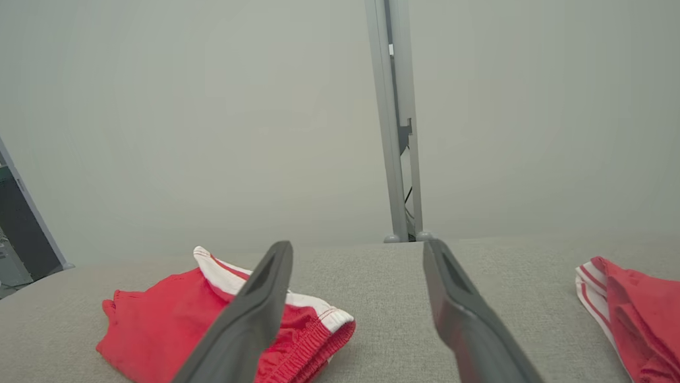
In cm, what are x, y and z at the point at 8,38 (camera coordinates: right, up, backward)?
(-77.0, 35.6, -77.4)

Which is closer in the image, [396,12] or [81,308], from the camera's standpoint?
[81,308]

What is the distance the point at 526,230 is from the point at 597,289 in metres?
0.48

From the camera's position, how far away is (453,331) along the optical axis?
76mm

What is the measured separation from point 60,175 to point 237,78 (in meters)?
0.58

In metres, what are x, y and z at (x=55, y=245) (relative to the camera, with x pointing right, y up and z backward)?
(-0.847, -0.161, -0.967)

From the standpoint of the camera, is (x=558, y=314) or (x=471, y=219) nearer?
(x=558, y=314)

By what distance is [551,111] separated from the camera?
0.63 metres

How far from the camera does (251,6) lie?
681 mm

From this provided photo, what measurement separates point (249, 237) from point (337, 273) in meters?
0.51

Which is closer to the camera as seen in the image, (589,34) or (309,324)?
(309,324)

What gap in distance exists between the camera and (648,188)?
0.63 metres

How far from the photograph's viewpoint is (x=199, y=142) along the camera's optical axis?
2.591ft

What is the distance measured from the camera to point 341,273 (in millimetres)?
404

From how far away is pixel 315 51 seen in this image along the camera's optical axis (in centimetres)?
68.7

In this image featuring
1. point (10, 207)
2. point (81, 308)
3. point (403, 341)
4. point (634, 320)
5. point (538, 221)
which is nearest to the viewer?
point (634, 320)

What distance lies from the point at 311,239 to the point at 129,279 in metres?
0.41

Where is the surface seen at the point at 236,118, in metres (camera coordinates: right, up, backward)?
(-0.232, 0.163, -0.757)

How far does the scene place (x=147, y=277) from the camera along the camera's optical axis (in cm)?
49.3

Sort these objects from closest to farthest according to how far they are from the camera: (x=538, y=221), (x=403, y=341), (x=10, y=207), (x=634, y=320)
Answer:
(x=634, y=320), (x=403, y=341), (x=538, y=221), (x=10, y=207)

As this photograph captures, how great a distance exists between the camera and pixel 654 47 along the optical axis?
559 mm

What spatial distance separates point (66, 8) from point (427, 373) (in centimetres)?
98.4

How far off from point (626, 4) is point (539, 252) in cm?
49.9
